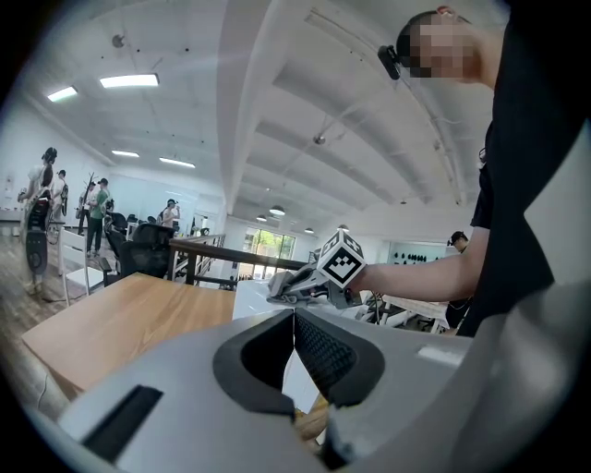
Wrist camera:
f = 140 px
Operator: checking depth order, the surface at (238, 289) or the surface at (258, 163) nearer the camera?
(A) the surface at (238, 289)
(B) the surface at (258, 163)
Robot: (A)
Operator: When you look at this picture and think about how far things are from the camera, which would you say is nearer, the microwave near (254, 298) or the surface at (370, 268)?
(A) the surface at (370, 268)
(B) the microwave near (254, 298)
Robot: (A)
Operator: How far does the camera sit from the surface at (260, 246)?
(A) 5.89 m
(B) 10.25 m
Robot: (A)
